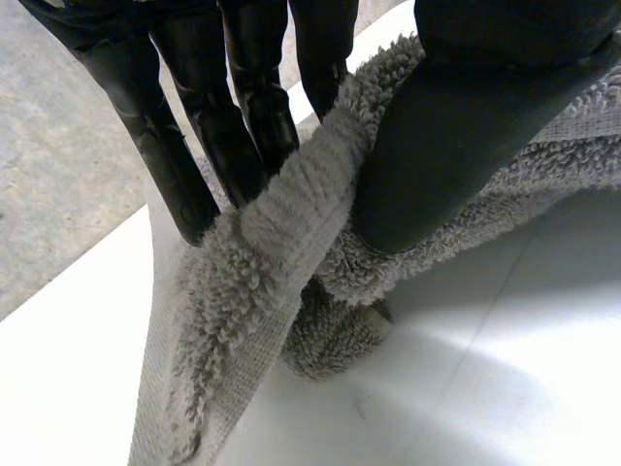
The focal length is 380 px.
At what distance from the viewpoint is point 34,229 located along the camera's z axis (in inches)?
19.73

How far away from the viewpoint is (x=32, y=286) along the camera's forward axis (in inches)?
19.96

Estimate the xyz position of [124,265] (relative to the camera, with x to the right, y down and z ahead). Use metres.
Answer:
(-0.226, 0.035, 0.458)

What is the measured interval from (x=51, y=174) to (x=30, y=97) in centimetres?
9.7

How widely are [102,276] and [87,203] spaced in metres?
0.14

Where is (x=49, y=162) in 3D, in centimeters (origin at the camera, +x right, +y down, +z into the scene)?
(-34.7, -9.8, 50.0)

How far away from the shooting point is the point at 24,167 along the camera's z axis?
48.4cm

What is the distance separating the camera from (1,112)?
0.46m

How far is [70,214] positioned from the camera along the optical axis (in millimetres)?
524

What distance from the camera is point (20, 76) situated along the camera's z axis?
467 mm

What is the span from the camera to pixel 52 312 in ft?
1.47

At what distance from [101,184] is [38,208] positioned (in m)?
0.08

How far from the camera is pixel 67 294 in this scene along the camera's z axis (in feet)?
1.53

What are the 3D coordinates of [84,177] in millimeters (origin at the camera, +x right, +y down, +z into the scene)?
(-317, -83, 529)

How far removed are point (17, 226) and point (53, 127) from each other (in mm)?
137

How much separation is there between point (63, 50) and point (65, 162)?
0.14 meters

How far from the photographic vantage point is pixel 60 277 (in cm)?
51.5

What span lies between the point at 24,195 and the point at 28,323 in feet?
0.54
